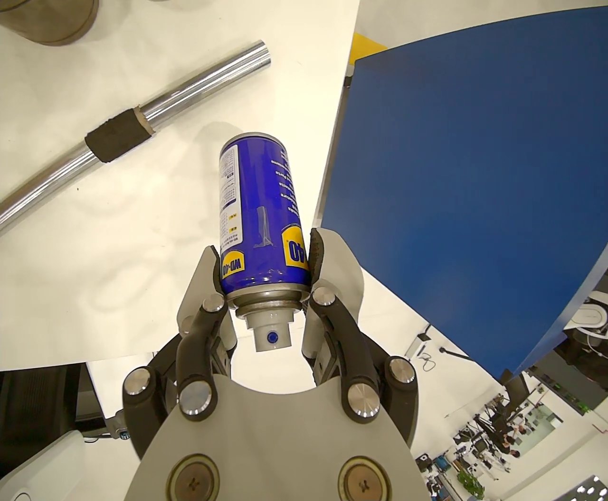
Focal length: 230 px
quick one: x, y, z of the cylinder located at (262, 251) from the camera in m? axes x right, y down, z forward. (-0.013, 0.002, 0.099)
in camera coordinates (x right, y down, z forward), what is the position of the chrome tube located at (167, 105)? use m. (-0.076, -0.086, 0.134)
